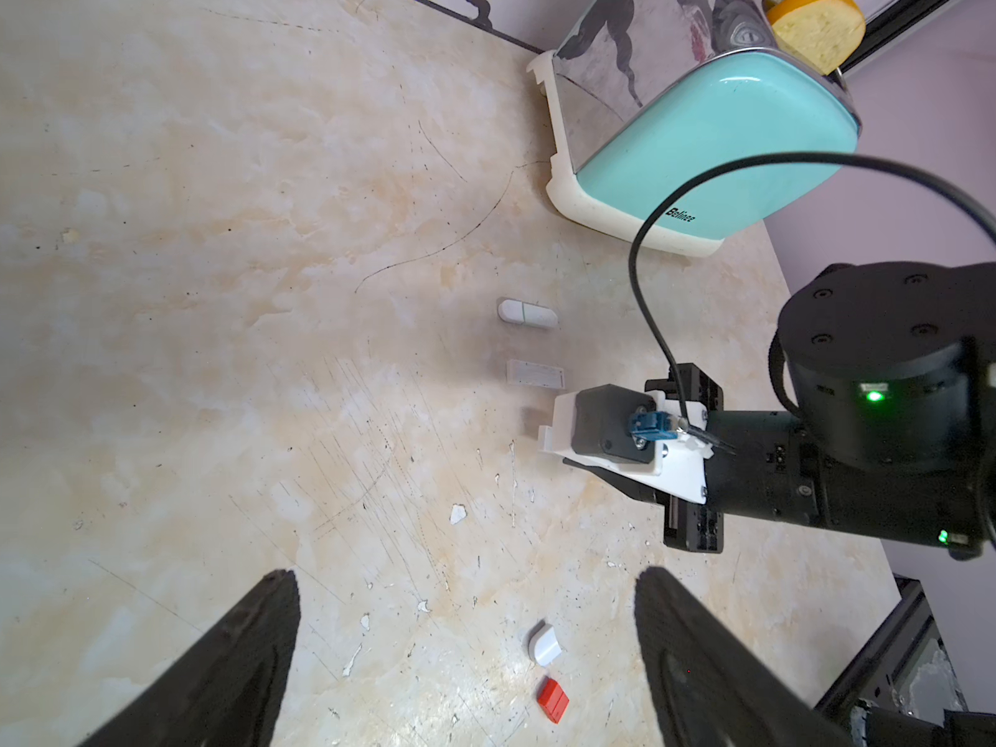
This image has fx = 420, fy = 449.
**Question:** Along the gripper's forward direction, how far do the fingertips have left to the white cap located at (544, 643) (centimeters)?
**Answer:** 10.7 centimeters.

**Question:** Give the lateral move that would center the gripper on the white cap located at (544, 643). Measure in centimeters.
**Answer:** Right by 5.5 centimeters.

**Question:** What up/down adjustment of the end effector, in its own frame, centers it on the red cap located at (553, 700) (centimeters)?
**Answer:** Down by 22.2 centimeters.

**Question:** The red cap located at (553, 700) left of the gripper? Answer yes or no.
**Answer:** No.

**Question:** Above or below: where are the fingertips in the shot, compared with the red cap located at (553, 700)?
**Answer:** Above.

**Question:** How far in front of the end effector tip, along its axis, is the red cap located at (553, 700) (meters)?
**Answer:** 0.087 meters.

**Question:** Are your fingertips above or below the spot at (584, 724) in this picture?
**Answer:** Above.

